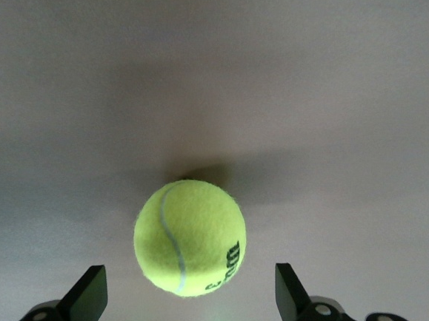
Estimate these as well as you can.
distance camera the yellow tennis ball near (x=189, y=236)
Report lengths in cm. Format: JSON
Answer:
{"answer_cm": 13}
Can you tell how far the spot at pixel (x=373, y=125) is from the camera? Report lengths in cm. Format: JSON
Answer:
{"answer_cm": 16}
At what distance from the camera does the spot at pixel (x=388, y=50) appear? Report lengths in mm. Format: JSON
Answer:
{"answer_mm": 140}
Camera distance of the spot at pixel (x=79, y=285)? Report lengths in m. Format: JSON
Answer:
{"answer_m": 0.12}
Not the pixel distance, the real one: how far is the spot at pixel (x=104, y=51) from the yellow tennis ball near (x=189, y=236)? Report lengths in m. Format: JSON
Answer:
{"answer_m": 0.10}
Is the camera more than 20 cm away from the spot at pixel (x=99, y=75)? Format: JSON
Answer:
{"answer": false}
